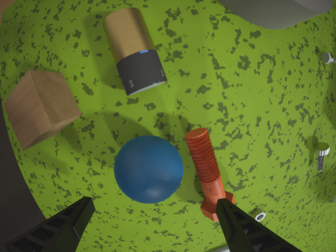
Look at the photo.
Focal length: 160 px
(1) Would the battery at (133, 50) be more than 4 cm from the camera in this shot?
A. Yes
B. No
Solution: A
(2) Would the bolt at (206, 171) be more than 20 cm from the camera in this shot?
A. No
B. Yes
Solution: A
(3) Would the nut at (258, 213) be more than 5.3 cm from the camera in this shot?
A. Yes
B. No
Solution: A
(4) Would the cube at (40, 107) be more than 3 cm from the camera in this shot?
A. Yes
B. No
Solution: A
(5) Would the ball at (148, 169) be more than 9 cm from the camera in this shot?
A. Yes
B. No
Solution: B
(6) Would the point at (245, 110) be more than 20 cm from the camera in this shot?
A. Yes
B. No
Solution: B
